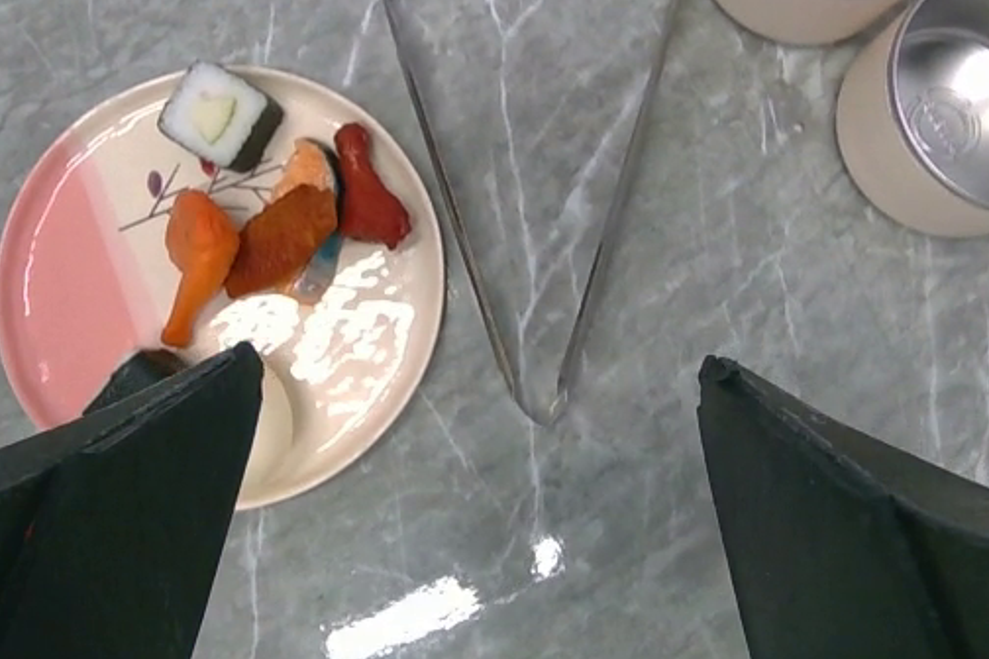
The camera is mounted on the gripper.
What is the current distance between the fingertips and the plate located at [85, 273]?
28.9 cm
